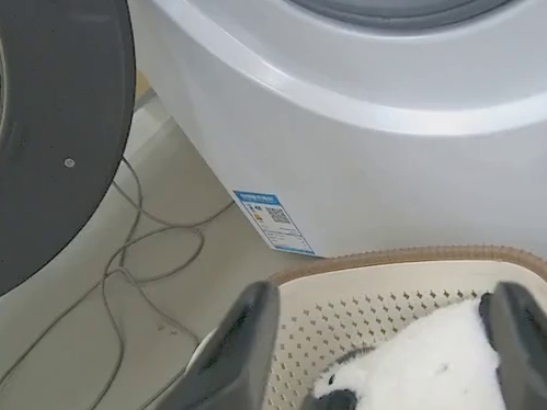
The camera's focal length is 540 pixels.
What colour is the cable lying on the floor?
Grey

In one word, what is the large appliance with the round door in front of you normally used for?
Laundry

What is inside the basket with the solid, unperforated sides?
The basket's sides are actually perforated with small holes, and it holds a white and black soft item.

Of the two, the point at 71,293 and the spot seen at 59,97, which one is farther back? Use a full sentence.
Of the point at 71,293 and the spot seen at 59,97, the one with the larger depth is the point at 71,293.

